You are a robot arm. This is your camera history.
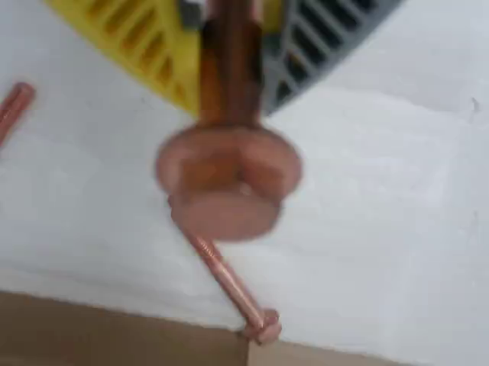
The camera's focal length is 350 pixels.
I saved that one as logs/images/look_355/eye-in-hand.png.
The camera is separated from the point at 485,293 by 0.19 m.
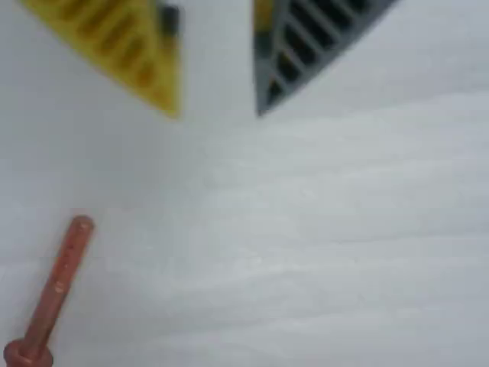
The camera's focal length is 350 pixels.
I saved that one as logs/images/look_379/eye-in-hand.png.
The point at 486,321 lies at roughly 0.21 m from the camera.
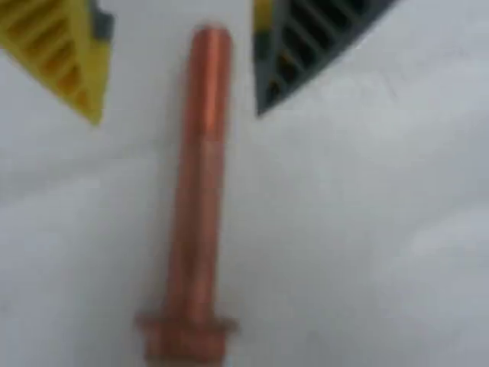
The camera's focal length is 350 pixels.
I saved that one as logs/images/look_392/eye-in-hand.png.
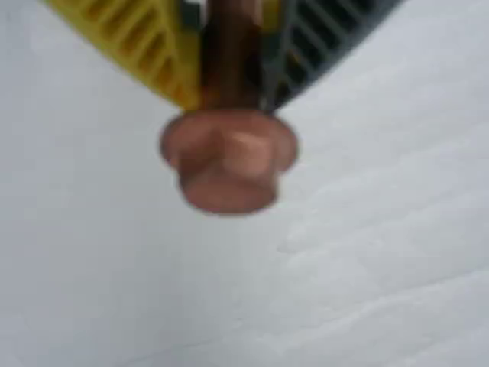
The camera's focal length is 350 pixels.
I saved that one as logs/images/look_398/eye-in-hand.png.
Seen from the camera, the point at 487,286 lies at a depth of 0.24 m.
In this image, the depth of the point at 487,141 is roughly 0.27 m.
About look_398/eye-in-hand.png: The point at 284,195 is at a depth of 0.29 m.
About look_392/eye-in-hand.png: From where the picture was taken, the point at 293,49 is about 0.08 m away.
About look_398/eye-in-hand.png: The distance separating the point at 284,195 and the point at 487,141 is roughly 0.16 m.
